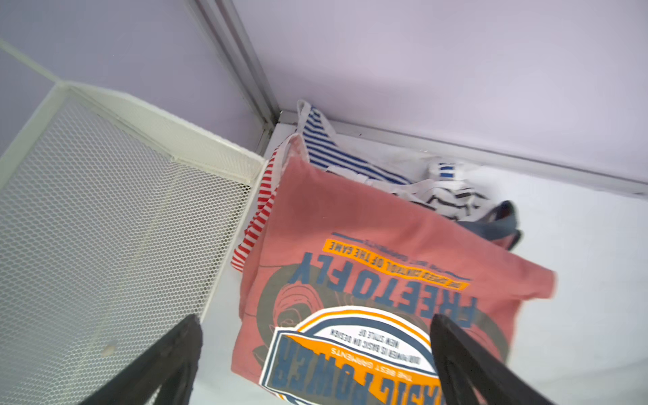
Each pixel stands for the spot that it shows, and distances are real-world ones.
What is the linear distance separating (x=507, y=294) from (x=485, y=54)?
7.98 inches

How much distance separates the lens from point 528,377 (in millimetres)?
235

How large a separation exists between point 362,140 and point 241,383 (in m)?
0.353

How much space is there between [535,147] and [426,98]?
0.493 feet

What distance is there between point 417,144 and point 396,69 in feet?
0.399

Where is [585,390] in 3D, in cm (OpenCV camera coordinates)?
(26.4, 17.8, 22.5)

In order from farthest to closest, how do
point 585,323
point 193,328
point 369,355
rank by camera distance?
point 585,323 > point 369,355 > point 193,328

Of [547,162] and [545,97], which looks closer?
[545,97]

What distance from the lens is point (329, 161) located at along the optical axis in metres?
0.335

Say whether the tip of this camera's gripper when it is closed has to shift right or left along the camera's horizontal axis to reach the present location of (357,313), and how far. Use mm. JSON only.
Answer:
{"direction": "right", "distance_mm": 31}

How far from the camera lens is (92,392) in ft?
0.595

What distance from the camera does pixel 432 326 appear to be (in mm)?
95

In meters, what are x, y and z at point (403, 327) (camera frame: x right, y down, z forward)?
(0.072, 0.103, 0.196)

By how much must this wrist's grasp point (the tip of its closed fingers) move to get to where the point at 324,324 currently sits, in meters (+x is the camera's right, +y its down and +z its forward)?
(0.003, 0.049, 0.098)

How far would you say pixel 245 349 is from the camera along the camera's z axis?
0.189 meters

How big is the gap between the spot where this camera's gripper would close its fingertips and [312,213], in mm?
91

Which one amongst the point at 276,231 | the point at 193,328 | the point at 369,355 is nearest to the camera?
the point at 193,328

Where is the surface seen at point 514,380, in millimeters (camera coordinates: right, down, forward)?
(53, 47, 62)

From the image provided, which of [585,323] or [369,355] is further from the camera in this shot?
[585,323]

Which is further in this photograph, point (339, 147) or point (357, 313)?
point (339, 147)

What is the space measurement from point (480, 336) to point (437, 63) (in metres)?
0.248

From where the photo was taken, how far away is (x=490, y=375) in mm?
65

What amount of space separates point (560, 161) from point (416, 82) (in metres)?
0.212

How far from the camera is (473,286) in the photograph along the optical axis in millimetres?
195

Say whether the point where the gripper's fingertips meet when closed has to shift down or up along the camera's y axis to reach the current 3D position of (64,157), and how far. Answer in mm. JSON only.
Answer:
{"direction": "up", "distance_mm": 78}

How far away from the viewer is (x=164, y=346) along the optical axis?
0.248 feet

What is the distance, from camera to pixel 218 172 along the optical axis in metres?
0.223
